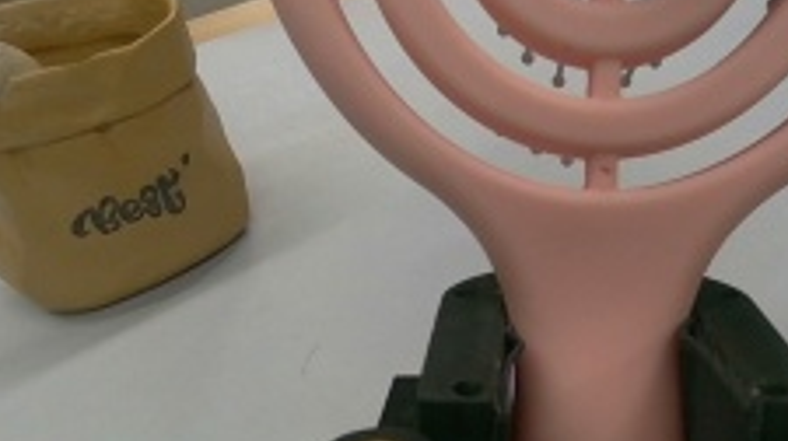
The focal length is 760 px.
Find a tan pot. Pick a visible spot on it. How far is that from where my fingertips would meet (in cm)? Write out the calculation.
Where the fingertips would meet: at (576, 344), depth ≈ 11.4 cm
Tan pot: at (96, 162), depth ≈ 21.6 cm
Forward = object depth - fingertip depth = 21.6 - 11.4 = 10.2 cm
Right of the fingertips ≈ -12.9 cm
Down from the fingertips ≈ -4.5 cm
Distance = √(forward² + right² + down²) = √(10.2² + (-12.9)² + (-4.5)²) = 17.0 cm
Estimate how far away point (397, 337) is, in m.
0.227
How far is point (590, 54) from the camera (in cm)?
7.8
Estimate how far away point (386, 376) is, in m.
0.215
